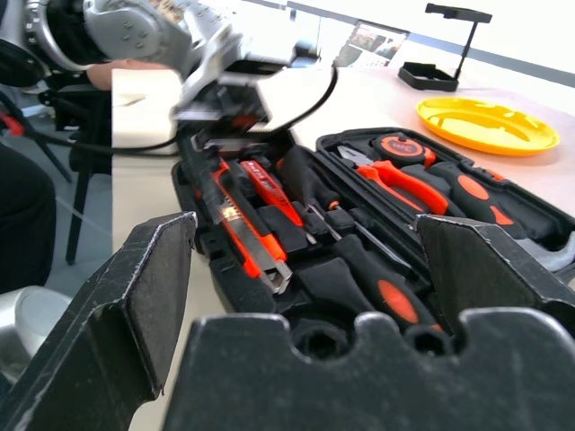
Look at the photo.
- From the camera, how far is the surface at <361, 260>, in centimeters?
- I'd say 23.0 centimeters.
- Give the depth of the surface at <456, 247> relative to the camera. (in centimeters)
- 8.1 centimeters from the camera.
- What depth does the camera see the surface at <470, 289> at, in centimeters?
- About 7.6 centimeters from the camera.
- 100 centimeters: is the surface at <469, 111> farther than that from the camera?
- No
